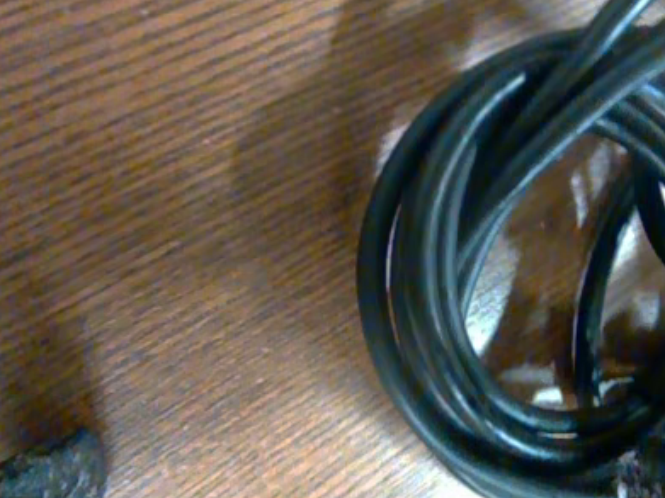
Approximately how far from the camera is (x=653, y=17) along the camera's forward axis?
130 mm

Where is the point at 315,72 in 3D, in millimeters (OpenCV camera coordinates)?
(-3, -33, 105)

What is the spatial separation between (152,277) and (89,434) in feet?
0.090

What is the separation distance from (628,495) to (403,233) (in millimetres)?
61

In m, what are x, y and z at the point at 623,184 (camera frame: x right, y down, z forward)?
(0.073, -0.016, 0.133)

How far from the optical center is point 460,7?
113 millimetres

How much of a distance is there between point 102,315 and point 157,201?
2.2 centimetres

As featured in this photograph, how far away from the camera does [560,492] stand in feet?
0.366

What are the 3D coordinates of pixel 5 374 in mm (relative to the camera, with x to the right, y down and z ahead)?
(-54, 21, 95)

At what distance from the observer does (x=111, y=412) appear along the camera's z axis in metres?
0.101

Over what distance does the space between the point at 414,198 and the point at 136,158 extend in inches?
1.89

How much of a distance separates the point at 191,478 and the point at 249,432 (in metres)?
0.014

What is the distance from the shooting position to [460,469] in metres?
0.109

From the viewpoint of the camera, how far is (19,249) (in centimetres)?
9.3

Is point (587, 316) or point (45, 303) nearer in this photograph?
point (45, 303)

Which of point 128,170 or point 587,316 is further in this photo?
point 587,316

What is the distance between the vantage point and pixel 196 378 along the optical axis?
10.6cm

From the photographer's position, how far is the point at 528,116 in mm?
98

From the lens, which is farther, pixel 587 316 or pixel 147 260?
pixel 587 316

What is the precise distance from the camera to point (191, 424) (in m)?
0.107

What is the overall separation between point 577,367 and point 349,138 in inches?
3.31
